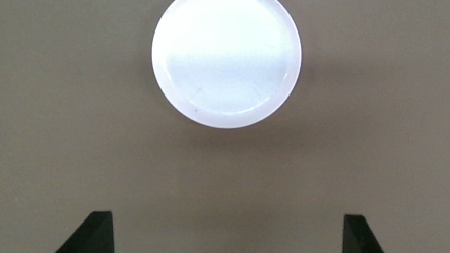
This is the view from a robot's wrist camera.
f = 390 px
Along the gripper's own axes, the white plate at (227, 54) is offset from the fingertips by 2.5 cm left, 5.4 cm up and 34.9 cm forward.
